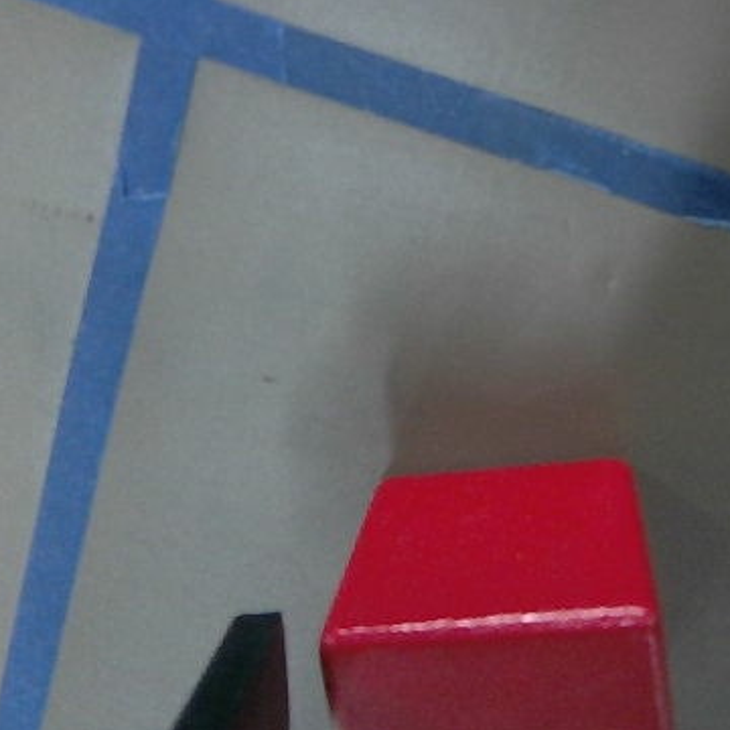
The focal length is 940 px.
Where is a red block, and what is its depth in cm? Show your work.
Position in the image: (493, 637)
Edge pixels: (320, 644), (658, 614)
Span in the image = sqrt((658 - 320)^2 + (644 - 614)^2) = 339 px
Physical span: about 4.8 cm
Depth = focal length * physical span / span in the image = 940 * 4.8 / 339 = 13.3 cm
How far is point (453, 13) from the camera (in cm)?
15.5
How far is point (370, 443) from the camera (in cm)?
17.7
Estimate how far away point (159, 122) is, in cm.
16.2
